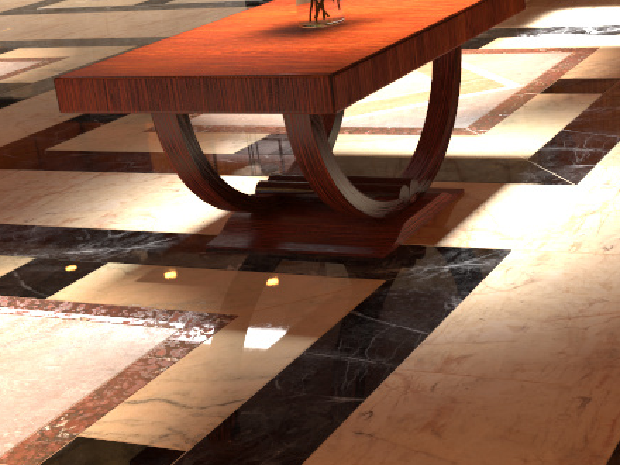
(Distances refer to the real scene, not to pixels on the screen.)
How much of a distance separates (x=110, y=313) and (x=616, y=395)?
49.4 inches

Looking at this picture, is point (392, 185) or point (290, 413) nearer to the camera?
point (290, 413)

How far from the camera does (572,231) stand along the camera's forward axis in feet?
9.95

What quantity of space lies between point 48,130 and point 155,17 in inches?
107

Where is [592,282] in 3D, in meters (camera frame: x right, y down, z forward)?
(0.62, 0.11, 2.71)

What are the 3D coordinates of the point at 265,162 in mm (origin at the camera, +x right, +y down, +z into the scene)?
(-140, -224, 4034)

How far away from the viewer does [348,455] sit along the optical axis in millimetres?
2150

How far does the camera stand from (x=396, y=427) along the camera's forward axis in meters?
2.22

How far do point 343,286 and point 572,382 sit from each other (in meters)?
0.76

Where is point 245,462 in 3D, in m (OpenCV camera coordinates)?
(-0.11, 0.39, 2.18)

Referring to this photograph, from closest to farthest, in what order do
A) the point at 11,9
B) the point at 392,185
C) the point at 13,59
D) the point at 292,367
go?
the point at 292,367 → the point at 392,185 → the point at 13,59 → the point at 11,9

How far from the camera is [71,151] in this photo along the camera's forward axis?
14.9 ft

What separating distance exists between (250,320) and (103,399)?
1.33ft

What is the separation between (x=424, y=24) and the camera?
2.99 meters

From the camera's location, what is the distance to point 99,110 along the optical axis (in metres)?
2.88

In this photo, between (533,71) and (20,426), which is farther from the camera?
(533,71)

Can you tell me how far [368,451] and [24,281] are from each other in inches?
54.9

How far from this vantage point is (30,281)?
10.7ft

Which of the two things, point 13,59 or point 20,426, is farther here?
point 13,59

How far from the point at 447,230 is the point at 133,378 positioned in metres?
0.96

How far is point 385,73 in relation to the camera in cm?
277

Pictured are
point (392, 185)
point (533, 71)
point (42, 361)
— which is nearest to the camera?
point (42, 361)

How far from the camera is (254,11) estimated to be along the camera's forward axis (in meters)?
3.53
